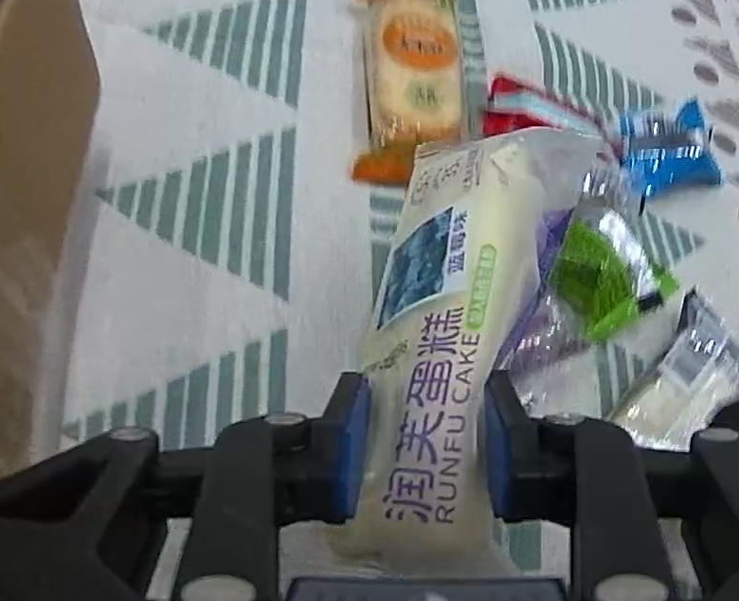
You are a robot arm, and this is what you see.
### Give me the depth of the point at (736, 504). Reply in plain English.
That's 7.4 cm.

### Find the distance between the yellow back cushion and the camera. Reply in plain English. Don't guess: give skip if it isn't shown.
skip

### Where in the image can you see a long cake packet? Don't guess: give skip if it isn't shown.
(448, 336)

